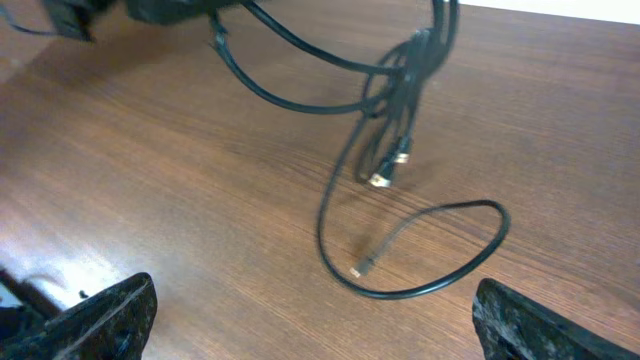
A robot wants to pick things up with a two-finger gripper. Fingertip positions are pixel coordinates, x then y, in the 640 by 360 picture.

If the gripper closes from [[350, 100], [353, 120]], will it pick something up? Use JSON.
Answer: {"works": true}

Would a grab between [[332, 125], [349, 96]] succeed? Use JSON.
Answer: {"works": true}

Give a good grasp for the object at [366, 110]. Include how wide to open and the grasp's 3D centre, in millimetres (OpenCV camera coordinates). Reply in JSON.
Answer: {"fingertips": [[352, 124], [366, 97]], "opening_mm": 56, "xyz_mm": [64, -103, 494]}

